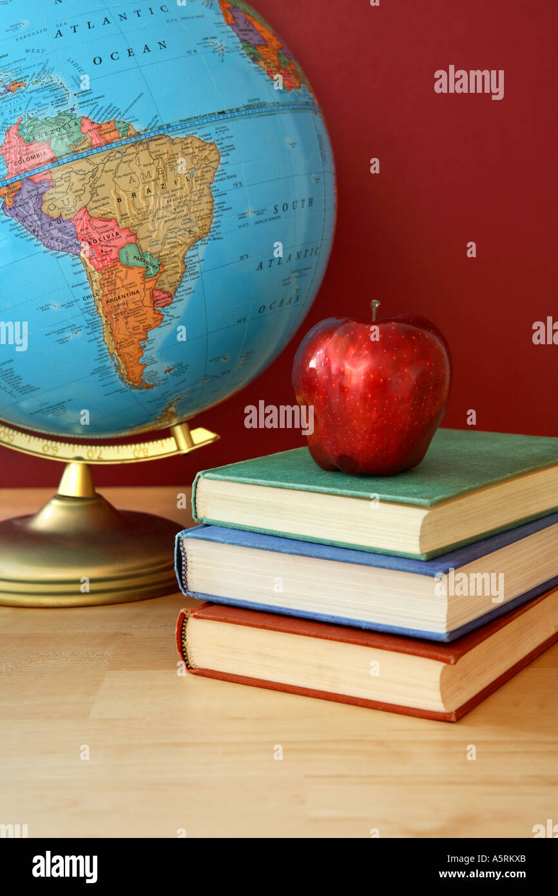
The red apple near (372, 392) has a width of 7.9cm.
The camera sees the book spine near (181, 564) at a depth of 68.6cm.
